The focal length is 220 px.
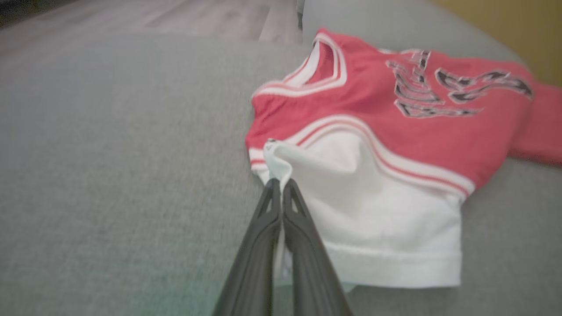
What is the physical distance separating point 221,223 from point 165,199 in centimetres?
3.6

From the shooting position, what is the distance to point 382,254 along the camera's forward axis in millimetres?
110

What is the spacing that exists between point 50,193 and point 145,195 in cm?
5.8

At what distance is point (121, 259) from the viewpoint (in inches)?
4.01

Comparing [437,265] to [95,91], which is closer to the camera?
[437,265]

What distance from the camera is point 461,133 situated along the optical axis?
0.525ft

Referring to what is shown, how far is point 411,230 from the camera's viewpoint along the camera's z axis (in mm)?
117

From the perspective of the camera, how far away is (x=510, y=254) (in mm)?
124

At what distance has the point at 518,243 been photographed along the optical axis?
129 mm

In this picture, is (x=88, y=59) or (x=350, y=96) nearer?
(x=350, y=96)

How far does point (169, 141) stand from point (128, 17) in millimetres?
1794

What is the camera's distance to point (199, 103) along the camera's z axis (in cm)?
18.4

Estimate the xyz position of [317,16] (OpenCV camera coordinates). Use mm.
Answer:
(125, -530, 738)

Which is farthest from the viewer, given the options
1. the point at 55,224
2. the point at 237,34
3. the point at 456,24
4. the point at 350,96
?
the point at 237,34

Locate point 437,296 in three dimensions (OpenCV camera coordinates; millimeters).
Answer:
(82, 67, 109)

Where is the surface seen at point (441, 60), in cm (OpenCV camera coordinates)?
(20.8, -14.0, 27.2)

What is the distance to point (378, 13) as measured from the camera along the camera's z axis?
1.844ft

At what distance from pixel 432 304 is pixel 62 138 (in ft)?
0.84

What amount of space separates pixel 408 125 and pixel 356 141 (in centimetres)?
7.3

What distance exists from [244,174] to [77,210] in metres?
0.10

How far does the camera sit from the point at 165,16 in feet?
4.69

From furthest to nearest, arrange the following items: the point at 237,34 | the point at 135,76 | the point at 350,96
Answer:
the point at 237,34 → the point at 135,76 → the point at 350,96

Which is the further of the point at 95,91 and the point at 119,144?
the point at 95,91
